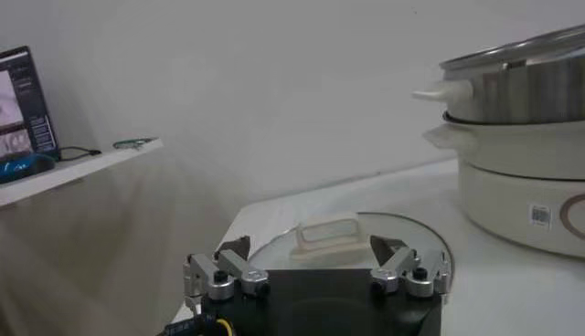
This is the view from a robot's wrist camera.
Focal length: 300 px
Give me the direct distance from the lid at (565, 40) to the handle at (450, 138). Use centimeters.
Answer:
14.4 centimetres
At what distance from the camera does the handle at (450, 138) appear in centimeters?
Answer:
37.2 centimetres
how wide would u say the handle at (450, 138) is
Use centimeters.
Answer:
2.9 centimetres
